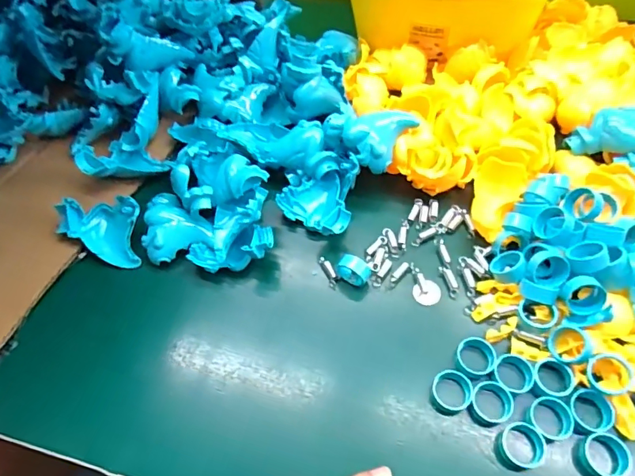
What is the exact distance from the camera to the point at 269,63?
1.512 ft

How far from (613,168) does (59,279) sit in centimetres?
45.3

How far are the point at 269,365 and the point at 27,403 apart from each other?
0.686ft

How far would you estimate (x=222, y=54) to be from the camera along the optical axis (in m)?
0.46

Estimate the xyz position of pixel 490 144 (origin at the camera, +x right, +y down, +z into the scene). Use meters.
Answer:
(0.147, -0.079, 0.387)

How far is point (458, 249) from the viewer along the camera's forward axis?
0.37 metres

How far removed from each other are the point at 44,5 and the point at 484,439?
605 mm

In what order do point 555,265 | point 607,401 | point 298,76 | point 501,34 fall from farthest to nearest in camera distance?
point 501,34, point 298,76, point 555,265, point 607,401

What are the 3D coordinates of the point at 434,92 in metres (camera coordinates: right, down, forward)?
(0.102, -0.127, 0.396)

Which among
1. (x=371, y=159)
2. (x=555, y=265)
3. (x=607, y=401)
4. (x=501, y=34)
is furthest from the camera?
(x=501, y=34)

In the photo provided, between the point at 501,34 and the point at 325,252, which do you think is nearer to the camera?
the point at 325,252

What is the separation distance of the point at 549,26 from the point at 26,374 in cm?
58.1

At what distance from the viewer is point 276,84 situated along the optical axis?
0.45m

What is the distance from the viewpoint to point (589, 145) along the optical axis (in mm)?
384

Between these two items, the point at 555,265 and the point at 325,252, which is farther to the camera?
the point at 325,252

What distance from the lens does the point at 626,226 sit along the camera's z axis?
33.3cm

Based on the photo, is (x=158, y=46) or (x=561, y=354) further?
(x=158, y=46)

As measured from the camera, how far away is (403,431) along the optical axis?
0.30 meters

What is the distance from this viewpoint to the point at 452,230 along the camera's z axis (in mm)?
374

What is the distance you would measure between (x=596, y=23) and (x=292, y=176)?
1.190ft

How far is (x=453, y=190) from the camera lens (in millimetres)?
400

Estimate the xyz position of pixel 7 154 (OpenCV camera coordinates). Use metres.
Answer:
(-0.297, -0.080, 0.435)
